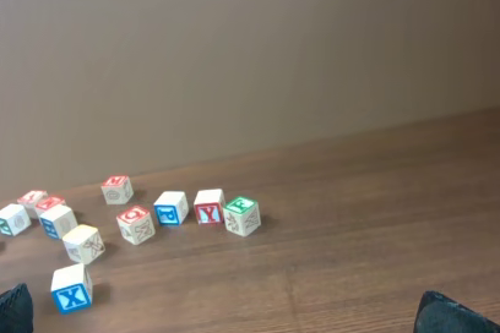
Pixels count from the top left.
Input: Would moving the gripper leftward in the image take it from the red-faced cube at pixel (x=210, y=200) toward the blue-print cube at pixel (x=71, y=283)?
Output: yes
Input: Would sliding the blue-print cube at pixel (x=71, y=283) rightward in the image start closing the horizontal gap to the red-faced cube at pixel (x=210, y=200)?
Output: yes
